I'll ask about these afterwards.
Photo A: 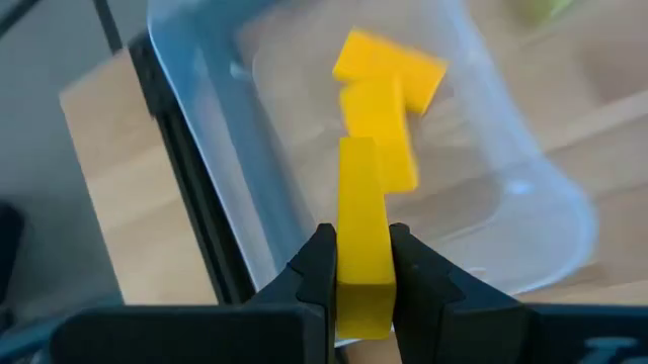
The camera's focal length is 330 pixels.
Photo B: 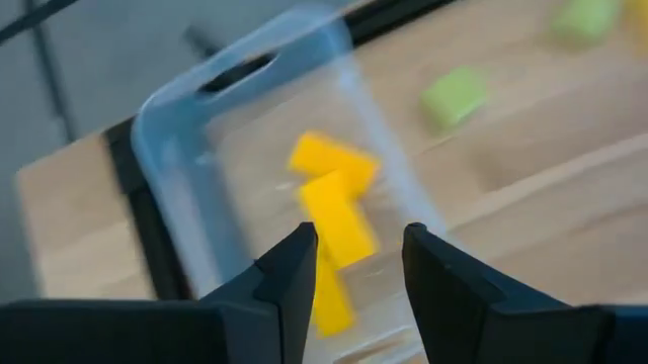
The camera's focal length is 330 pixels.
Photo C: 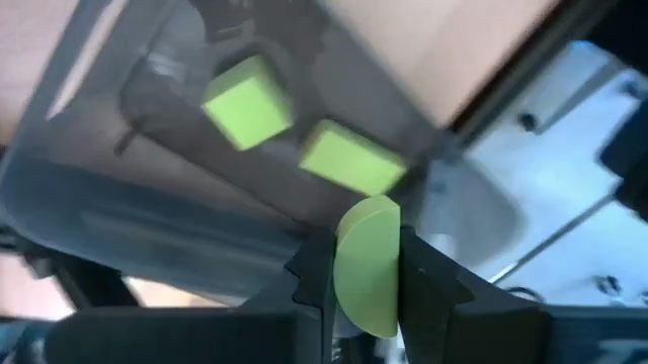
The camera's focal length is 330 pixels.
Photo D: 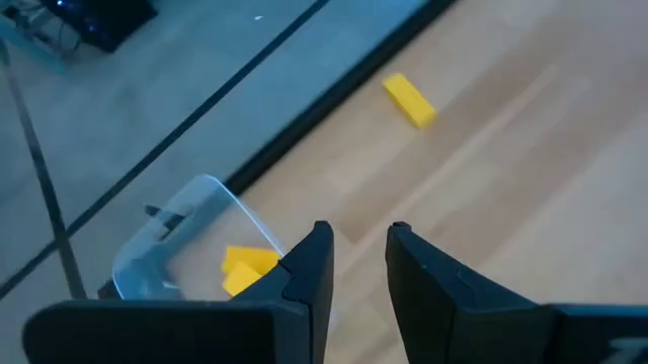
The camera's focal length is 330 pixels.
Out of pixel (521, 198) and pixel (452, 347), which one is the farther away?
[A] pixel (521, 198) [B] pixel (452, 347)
A
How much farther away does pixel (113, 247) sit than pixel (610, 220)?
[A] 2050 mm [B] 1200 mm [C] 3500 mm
B
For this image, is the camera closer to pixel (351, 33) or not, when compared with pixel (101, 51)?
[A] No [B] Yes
B
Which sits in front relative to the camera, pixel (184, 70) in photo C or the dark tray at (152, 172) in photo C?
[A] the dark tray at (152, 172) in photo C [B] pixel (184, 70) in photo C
B
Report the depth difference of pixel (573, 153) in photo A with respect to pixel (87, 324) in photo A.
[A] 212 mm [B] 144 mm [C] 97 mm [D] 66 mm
B
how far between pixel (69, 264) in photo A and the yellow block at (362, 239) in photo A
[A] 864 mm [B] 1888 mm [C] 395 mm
B
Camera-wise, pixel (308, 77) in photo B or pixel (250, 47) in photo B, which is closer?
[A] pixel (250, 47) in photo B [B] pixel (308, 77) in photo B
A
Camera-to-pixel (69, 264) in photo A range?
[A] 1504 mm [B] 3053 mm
A
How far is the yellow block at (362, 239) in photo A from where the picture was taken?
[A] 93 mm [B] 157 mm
A
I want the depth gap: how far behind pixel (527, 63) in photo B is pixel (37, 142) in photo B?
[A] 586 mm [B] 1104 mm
B
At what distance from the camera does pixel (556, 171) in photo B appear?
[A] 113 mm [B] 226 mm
B
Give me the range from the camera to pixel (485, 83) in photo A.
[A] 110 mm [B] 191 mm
B
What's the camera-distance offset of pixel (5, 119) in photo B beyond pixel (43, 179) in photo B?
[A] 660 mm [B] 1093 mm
B
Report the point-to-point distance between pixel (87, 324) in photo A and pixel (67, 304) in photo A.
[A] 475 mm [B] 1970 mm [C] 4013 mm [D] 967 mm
B
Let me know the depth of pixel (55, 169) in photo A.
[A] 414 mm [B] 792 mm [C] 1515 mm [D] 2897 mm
C
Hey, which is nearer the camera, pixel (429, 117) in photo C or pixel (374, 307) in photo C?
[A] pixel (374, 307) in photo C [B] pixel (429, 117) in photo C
A
